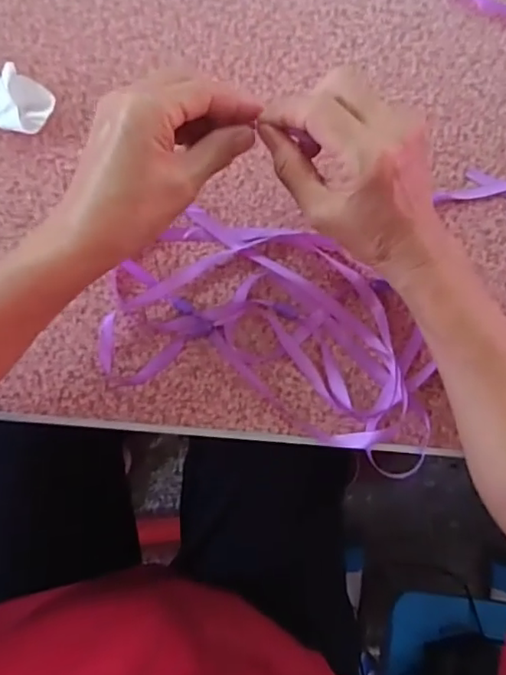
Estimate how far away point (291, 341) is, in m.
0.407
